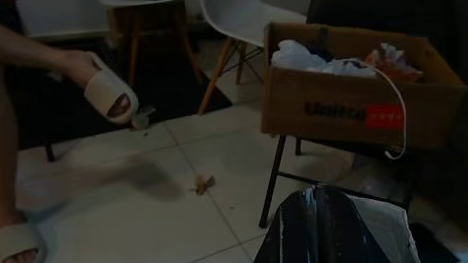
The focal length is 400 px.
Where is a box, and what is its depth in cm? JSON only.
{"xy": [313, 105], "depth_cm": 89.3}
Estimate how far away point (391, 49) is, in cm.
99.4
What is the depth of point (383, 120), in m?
0.91
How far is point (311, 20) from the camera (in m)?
1.15
